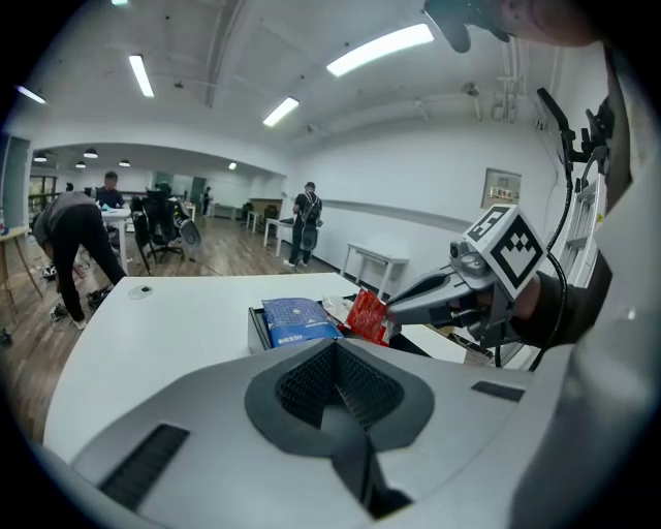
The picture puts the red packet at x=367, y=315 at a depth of 0.18 metres.
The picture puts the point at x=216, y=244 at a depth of 2.95 metres.
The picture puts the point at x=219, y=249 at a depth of 2.74 metres.
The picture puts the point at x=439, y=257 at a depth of 1.90 metres.
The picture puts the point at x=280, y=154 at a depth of 3.79 metres.
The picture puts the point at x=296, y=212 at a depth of 2.67 metres.
